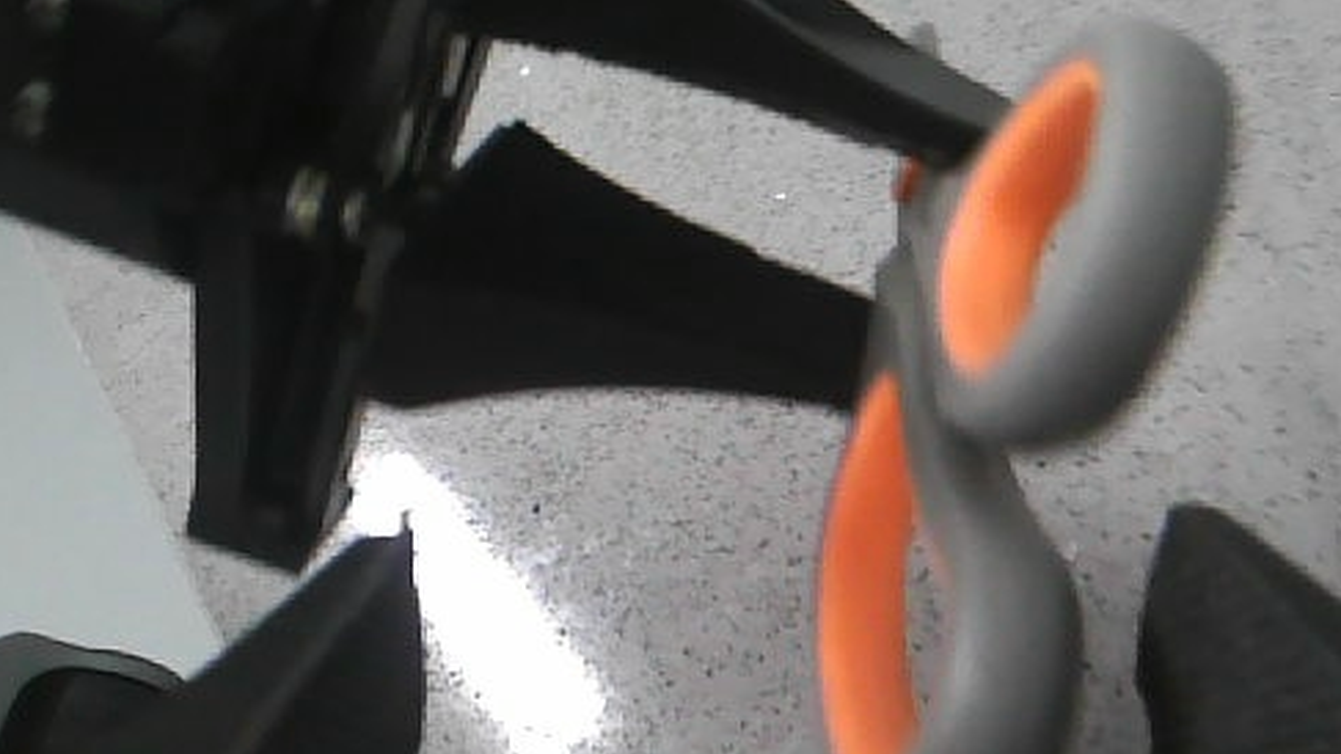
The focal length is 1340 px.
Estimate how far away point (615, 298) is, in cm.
18.7
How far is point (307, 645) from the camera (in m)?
0.092
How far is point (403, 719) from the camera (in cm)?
10.6
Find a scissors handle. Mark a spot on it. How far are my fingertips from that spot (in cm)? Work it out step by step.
Where the fingertips would meet: at (797, 618), depth ≈ 11.7 cm
Scissors handle: at (1064, 246), depth ≈ 11.2 cm
Ahead = object depth − fingertip depth = 11.2 − 11.7 = -0.5 cm
Right of the fingertips ≈ 2.2 cm
Down from the fingertips ≈ -3.2 cm
Straight-line distance = √(ahead² + right² + down²) = √((-0.5)² + 2.2² + (-3.2)²) = 3.9 cm
